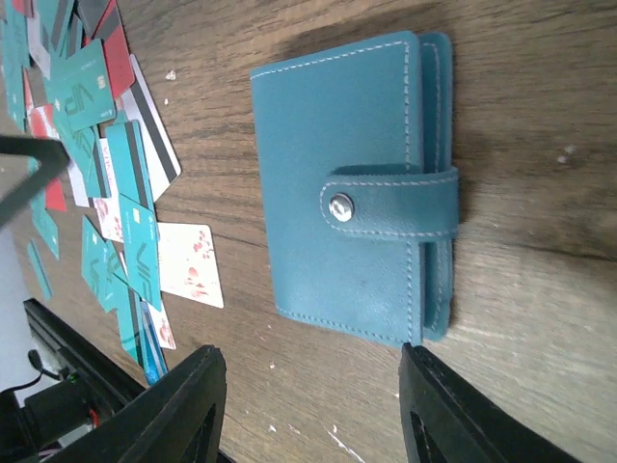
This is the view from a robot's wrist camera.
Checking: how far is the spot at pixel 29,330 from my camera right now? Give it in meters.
0.700 m.
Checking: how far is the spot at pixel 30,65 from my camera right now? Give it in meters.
0.363 m.
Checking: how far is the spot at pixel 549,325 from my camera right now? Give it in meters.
0.117 m.
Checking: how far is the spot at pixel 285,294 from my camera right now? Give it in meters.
0.164 m.
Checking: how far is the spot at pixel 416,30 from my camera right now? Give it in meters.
0.122 m.
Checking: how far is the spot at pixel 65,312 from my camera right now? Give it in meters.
0.494 m.
